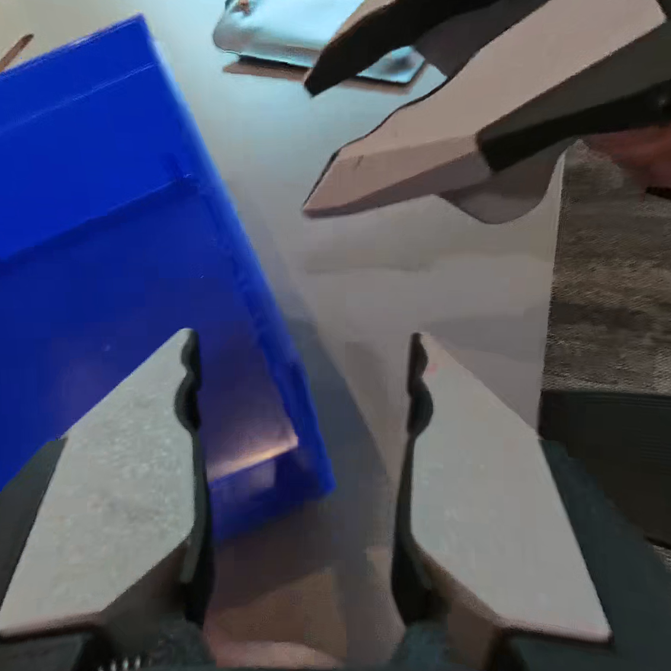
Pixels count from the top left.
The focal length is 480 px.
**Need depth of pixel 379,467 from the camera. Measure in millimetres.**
226

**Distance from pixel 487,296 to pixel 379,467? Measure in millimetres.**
114

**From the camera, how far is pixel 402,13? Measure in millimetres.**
164

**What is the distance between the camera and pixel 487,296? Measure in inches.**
10.7

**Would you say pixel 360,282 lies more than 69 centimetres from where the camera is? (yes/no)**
No.

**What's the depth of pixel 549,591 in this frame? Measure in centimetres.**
6.4

